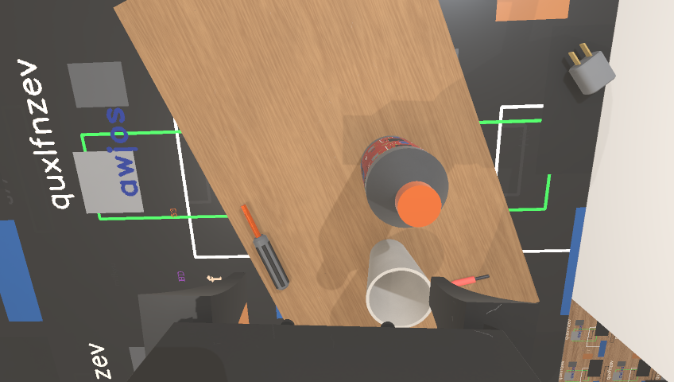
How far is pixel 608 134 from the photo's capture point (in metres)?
0.721

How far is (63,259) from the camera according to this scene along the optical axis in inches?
16.88

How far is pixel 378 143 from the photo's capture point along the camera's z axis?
342mm

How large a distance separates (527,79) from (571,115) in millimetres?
65

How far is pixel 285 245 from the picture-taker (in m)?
0.415

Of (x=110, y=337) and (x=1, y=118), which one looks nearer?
(x=1, y=118)

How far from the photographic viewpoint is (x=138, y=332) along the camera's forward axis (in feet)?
1.486

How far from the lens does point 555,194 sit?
1.281 ft

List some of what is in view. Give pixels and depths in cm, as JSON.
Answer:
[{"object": "bottle", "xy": [403, 182], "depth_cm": 24.8}, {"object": "plug", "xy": [469, 280], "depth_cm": 41.2}, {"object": "charger", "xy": [590, 71], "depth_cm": 33.9}, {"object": "screwdriver", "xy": [267, 254], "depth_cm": 39.9}, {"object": "cup", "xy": [397, 287], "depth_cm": 38.7}]

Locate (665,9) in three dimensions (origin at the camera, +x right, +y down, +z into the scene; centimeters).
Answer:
(57.1, -31.6, 58.6)

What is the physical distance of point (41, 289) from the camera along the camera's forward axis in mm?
440

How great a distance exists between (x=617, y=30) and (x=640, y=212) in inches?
14.64

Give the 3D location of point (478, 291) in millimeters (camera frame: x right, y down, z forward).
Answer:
(177, 126, 424)

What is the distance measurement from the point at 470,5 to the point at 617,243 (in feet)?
2.125

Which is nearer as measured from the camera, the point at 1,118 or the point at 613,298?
the point at 1,118

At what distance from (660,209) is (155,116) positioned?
82.5cm

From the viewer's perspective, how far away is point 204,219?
0.410m

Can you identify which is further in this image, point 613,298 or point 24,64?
point 613,298
